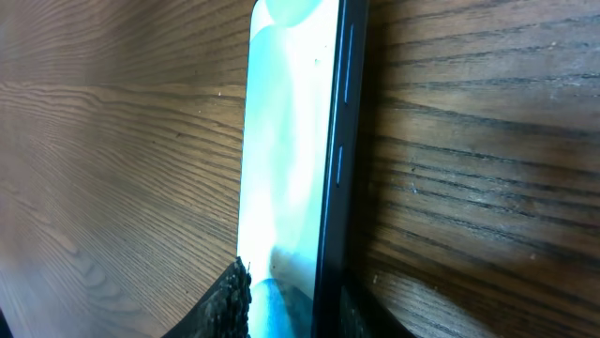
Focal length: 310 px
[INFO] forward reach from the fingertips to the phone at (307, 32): 2.2 cm
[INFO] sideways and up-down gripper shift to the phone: 0.3 cm right / 7.0 cm up
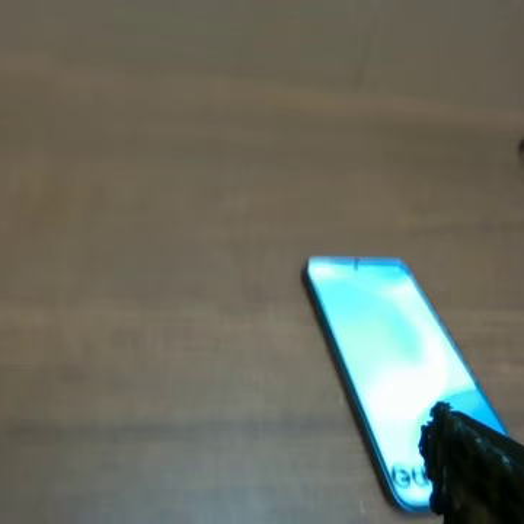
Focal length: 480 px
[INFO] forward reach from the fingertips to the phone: 13.7 cm
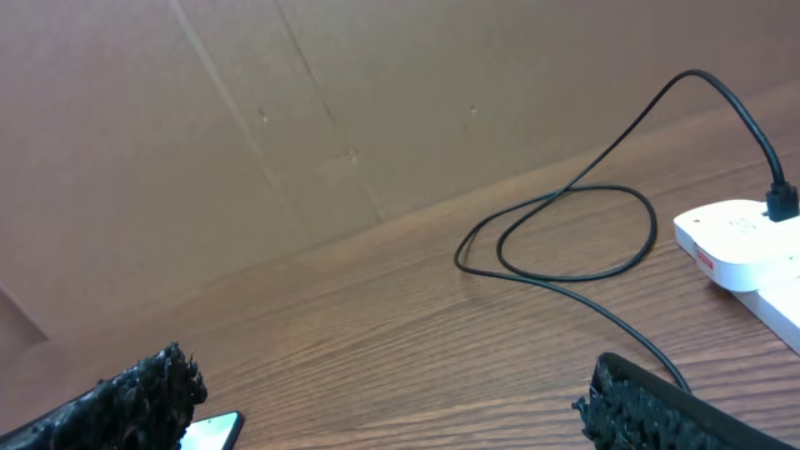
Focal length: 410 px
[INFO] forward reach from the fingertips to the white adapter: 15.0 cm
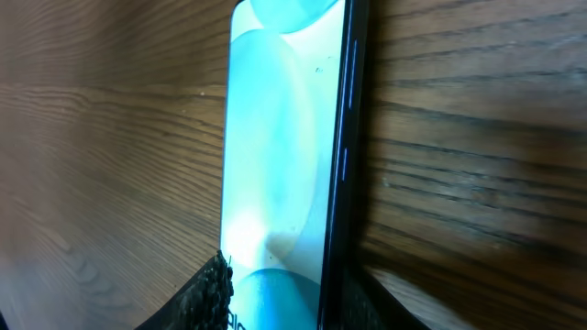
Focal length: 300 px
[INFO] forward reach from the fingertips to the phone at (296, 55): 3.0 cm
